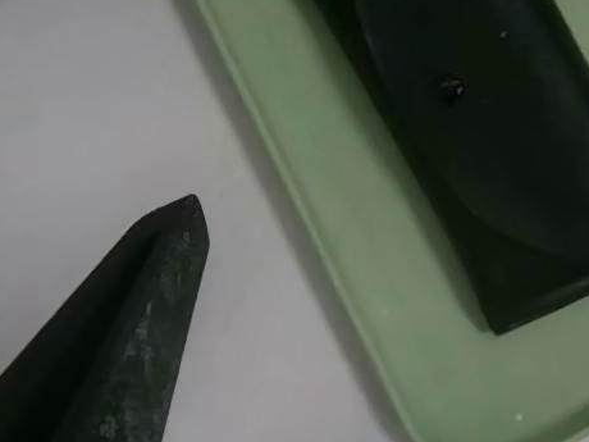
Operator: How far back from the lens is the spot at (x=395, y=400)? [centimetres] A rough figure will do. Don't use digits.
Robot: twenty-eight centimetres
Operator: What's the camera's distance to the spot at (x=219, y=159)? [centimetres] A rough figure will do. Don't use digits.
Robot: thirty centimetres
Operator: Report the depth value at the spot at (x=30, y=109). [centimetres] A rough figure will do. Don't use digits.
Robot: thirty centimetres
